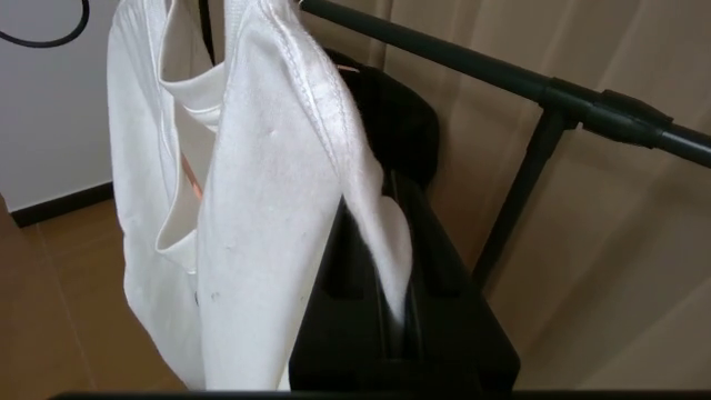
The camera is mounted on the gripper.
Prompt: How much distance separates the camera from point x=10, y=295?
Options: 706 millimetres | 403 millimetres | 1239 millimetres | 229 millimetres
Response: 1239 millimetres

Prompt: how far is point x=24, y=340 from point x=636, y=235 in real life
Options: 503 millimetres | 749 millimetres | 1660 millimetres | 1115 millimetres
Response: 1660 millimetres

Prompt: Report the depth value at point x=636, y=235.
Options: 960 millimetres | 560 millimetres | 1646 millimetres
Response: 560 millimetres

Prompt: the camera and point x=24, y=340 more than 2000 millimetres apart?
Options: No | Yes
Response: No

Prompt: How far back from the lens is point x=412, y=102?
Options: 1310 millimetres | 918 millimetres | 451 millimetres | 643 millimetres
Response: 643 millimetres

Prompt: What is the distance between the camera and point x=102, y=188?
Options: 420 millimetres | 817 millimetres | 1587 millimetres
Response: 1587 millimetres

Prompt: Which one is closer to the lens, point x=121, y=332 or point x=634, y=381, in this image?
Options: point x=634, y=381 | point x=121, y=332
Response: point x=634, y=381

